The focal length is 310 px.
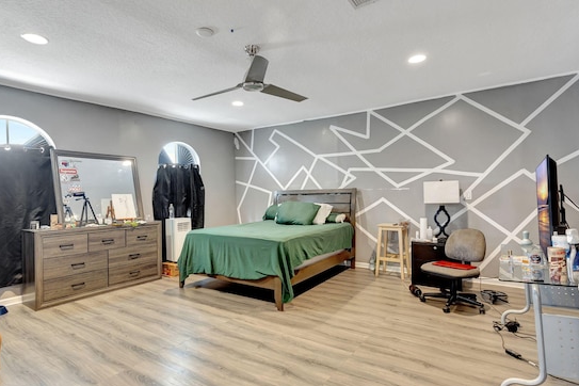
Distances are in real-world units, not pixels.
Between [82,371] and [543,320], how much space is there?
2.98 metres

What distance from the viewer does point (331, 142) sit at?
5.45 metres

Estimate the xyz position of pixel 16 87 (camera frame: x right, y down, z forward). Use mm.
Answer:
(-3234, -1243, 3585)

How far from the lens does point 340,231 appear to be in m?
4.69

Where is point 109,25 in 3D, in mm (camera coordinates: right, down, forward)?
(-1384, -1288, 2348)

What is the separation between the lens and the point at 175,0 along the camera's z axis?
209 cm

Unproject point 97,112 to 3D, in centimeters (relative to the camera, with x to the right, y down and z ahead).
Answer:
(-274, -115, 436)

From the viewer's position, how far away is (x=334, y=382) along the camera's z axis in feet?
6.72

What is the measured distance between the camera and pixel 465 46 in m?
2.91

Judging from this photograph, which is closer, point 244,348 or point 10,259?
point 244,348

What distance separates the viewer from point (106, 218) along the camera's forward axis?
14.0ft

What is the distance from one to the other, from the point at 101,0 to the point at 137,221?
10.1ft

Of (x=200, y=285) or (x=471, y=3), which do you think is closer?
(x=471, y=3)

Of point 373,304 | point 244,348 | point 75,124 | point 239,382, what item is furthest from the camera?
point 75,124

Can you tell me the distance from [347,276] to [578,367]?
9.77 feet

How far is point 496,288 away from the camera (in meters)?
4.04

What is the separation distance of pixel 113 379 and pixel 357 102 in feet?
14.0

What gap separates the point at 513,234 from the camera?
13.3 feet

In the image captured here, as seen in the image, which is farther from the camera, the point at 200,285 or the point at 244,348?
the point at 200,285

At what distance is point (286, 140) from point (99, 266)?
12.0ft

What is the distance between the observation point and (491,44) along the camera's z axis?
2877 mm

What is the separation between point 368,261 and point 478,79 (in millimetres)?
2944

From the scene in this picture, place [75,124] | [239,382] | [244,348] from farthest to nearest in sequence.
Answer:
[75,124] → [244,348] → [239,382]
